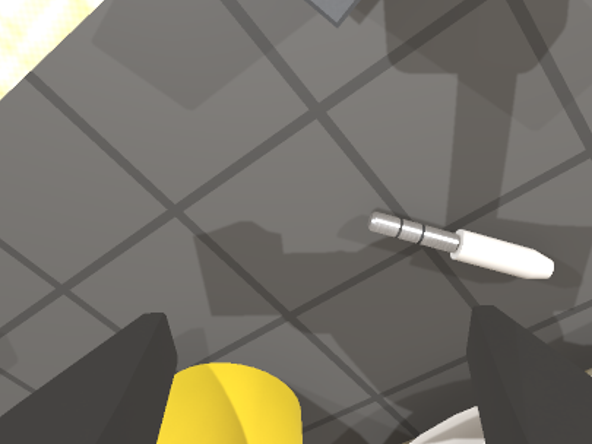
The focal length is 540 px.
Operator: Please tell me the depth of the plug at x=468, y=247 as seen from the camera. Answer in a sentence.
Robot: The camera depth at the plug at x=468, y=247 is 0.167 metres.
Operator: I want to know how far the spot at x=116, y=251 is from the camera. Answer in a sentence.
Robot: The spot at x=116, y=251 is at a depth of 0.191 metres.
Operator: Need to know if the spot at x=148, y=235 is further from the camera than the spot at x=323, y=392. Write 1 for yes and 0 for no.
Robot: 0
